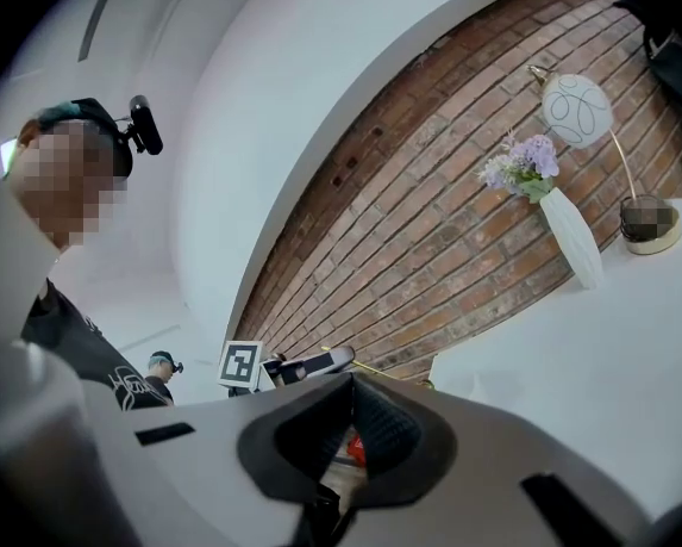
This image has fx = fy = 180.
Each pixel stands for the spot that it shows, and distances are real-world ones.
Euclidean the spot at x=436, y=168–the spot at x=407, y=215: 14.4 cm
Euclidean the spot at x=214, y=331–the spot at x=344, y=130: 173.4 cm
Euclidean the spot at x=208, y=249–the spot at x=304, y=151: 91.6 cm
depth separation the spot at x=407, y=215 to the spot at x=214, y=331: 92.2 cm
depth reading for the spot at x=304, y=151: 44.6 cm
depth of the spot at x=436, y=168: 39.4 cm
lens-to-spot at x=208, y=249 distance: 98.9 cm
